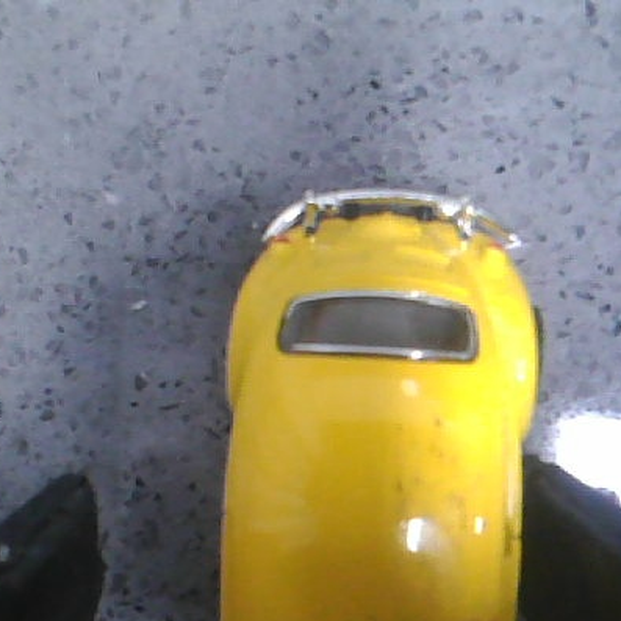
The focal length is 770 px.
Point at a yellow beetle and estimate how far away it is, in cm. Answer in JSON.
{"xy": [384, 340], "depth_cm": 9.0}
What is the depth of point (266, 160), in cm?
13.1
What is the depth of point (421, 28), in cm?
12.9
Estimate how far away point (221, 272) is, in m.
0.131
